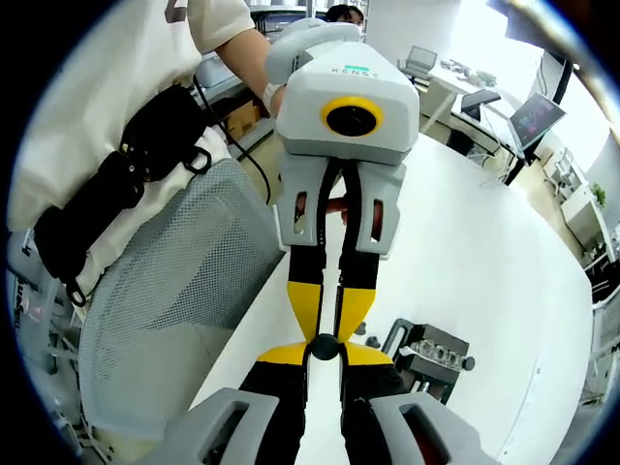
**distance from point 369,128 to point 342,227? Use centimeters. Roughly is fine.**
25

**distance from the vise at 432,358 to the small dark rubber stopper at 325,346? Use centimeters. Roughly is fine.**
17

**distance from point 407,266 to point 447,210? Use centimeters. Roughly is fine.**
17

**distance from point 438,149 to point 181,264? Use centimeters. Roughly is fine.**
62

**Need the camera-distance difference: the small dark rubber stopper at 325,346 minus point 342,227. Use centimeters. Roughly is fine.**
-21

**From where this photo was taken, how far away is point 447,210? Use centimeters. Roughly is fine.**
35

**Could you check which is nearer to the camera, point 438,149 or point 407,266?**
point 407,266

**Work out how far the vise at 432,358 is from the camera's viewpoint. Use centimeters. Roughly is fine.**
19

